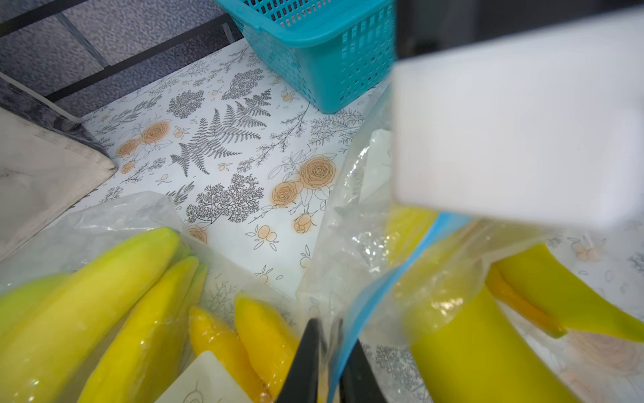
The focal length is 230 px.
**Find the gripper-frame vertical offset from the pointing axis to the yellow banana located at (112,384).**
Down 45 millimetres.

**Figure out the distance from the fingertips to the basket located at (325,42).**
198 millimetres.

**camera to the yellow banana located at (112,384) distance pls**
117 millimetres.

**What side-to-side motion aligns the claw with the yellow banana located at (112,384)?**
Left 111 millimetres.

